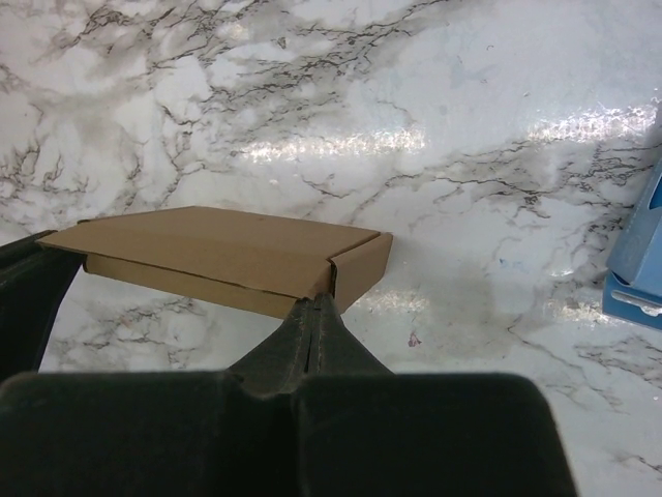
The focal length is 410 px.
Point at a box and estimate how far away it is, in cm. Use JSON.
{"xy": [256, 263], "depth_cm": 16.2}
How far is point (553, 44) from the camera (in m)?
0.182
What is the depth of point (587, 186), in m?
0.186
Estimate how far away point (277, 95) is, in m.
0.234
